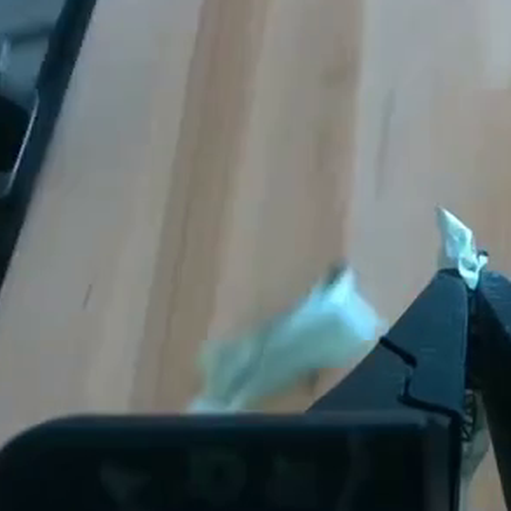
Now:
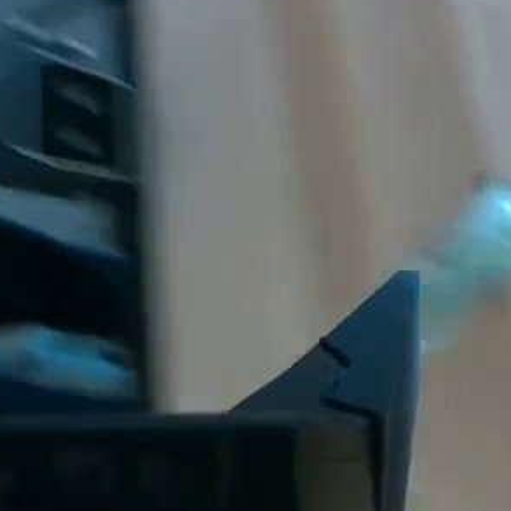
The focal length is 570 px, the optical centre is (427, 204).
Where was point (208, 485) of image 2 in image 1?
on the gripper
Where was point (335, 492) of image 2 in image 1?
on the gripper
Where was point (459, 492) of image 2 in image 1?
out of view
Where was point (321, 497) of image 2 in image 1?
on the gripper
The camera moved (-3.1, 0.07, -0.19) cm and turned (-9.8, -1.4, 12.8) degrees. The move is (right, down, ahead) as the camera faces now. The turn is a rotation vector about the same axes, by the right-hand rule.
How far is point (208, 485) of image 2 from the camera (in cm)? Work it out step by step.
Same point in image 1: it moves with the camera, so can't triangulate
Depth by eye ≈ 3.5 cm
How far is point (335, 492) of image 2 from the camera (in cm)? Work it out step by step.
Same point in image 1: it moves with the camera, so can't triangulate
Depth by eye ≈ 4.2 cm
